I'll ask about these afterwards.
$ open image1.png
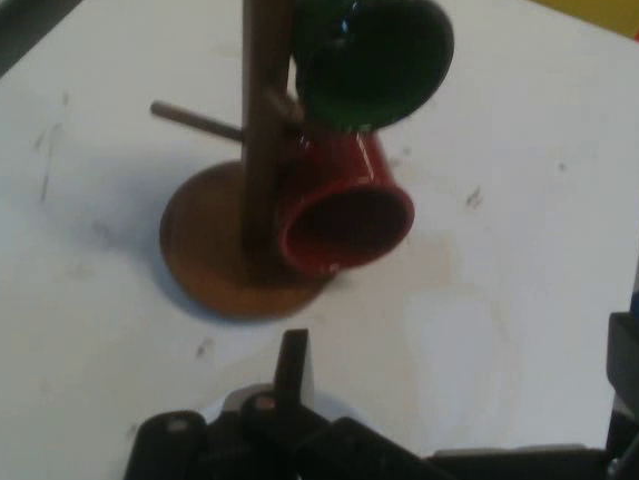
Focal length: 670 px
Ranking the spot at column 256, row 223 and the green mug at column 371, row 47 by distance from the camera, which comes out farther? the spot at column 256, row 223
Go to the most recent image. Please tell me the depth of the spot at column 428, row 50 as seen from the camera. 36.4 cm
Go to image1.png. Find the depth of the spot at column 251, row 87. 37.8 cm
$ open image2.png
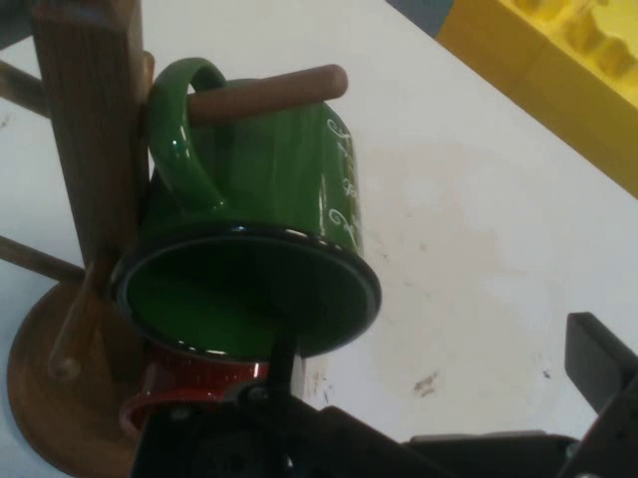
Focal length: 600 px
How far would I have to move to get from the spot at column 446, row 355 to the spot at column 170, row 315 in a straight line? 28.9 cm
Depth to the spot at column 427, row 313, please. 47.5 cm
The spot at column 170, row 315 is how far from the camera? 22.2 cm
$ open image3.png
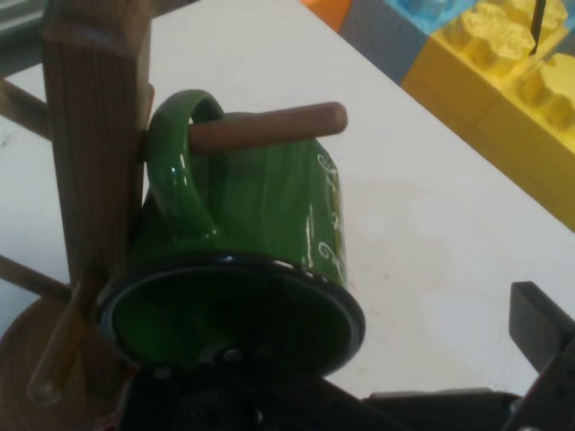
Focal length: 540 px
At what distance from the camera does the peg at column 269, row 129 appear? 15.0 cm
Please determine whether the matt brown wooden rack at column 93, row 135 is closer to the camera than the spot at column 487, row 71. yes
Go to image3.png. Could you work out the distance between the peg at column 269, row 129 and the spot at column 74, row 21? 5.4 cm
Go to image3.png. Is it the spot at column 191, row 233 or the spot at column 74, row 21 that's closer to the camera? the spot at column 74, row 21
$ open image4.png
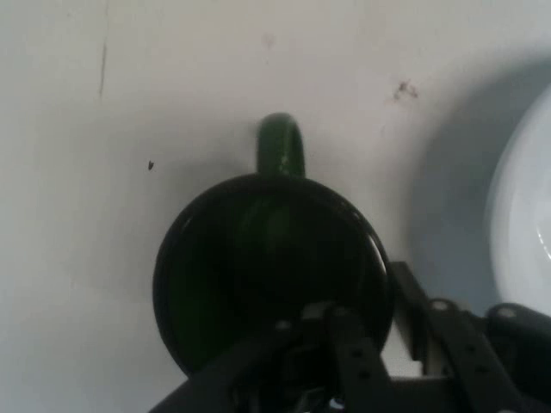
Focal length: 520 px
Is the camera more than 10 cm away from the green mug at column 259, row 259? yes
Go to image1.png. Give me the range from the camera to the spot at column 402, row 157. 62.5 cm
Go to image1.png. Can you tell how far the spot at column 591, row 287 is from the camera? 57.2 cm
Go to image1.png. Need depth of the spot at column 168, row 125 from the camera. 61.4 cm
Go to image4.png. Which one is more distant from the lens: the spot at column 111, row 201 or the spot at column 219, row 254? the spot at column 111, row 201
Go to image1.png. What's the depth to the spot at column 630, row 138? 67.3 cm
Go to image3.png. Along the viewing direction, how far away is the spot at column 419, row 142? 59.1 cm
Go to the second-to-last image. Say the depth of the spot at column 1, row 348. 35.2 cm
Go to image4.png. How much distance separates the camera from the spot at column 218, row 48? 25.0 cm
